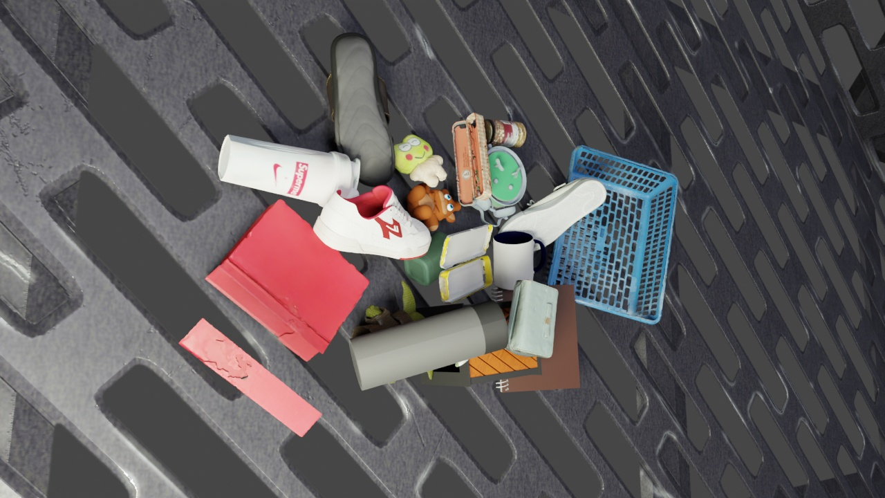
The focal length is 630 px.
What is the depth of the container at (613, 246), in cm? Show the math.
Edge pixels: (628, 159), (599, 310)
Real span across the view ~ 34.3 cm
Apparent span = sqrt((628 - 599)**2 + (310 - 159)**2) = 154 px
Distance = focal length * real span / apparent span = 630 * 34.3 / 154 = 140.3 cm
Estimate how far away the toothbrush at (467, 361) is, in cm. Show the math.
Edge pixels: (506, 313), (457, 367)
Real span across the view ~ 12.5 cm
Apparent span = sqrt((506 - 457)**2 + (367 - 313)**2) = 73 px
Distance = focal length * real span / apparent span = 630 * 12.5 / 73 = 107.9 cm
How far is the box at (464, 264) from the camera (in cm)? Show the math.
Edge pixels: (466, 230), (465, 297)
Real span across the view ~ 12.6 cm
Apparent span = sqrt((466 - 465)**2 + (297 - 230)**2) = 67 px
Distance = focal length * real span / apparent span = 630 * 12.6 / 67 = 118.5 cm
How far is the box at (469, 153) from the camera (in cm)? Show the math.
Edge pixels: (467, 116), (475, 201)
Real span across the view ~ 16.8 cm
Apparent span = sqrt((475 - 467)**2 + (201 - 116)**2) = 85 px
Distance = focal length * real span / apparent span = 630 * 16.8 / 85 = 124.5 cm
